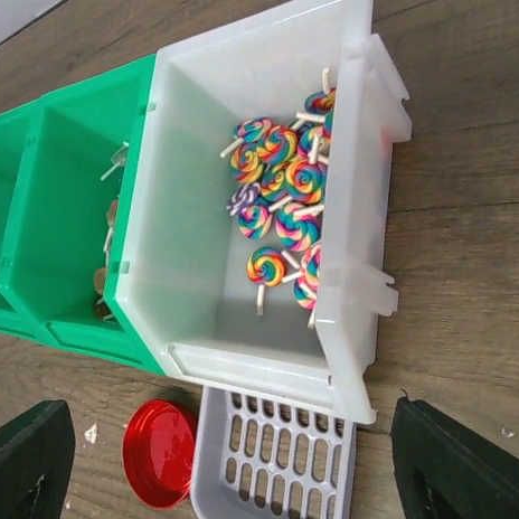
Input: how far the white bin at [186, 291] from gripper fingers
Output: 0.161 meters
Input: I want to touch the small white scrap at [91, 435]. How should I move, in my own frame?
Output: Left 0.107 meters, down 0.188 meters, forward 0.176 meters
